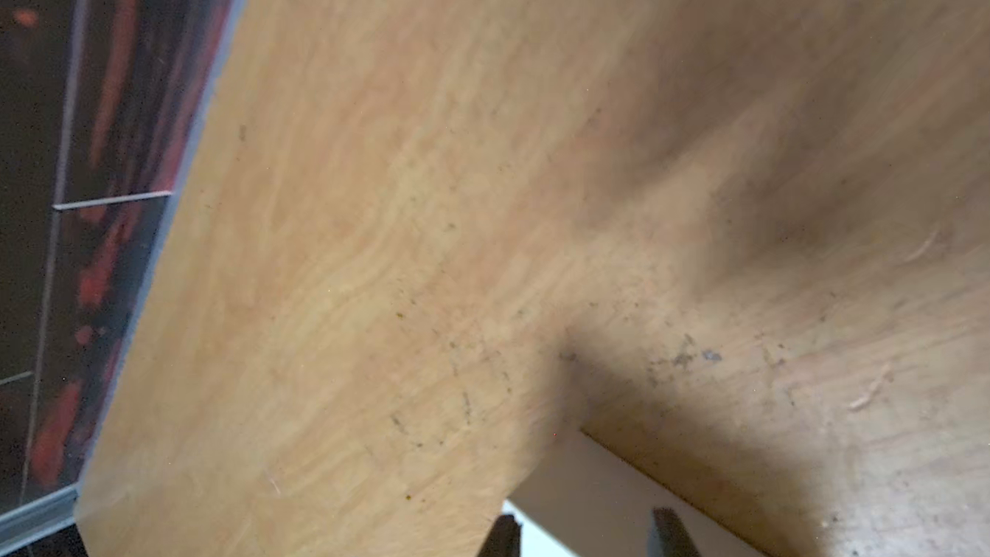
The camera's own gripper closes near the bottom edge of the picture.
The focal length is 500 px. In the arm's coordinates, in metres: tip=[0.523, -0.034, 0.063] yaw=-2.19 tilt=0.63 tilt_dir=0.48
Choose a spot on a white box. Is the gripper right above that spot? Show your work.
White box: pixel (581, 505)
Where the gripper would land: (687, 426)
Offset right in the picture ≈ -0.019 m
Offset up in the picture ≈ -0.016 m
Picture right, in the arm's axes = (cos(yaw), sin(yaw)) = (cos(-2.19), sin(-2.19)) = (-0.580, -0.814)
Picture up, in the arm's axes = (-sin(yaw), cos(yaw)) = (0.814, -0.580)
Move = offset right * picture right + offset up * picture up = -0.019 * (-0.580, -0.814) + (-0.016) * (0.814, -0.580) = (-0.002, 0.025) m
Goal = tip + move = (0.523, -0.034) + (-0.002, 0.025) = (0.521, -0.009) m
Length of the move = sqrt((-0.002)^2 + 0.025^2) = 0.025 m
Lined up (within 0.02 m)? 0.025 >= 0.02, so no
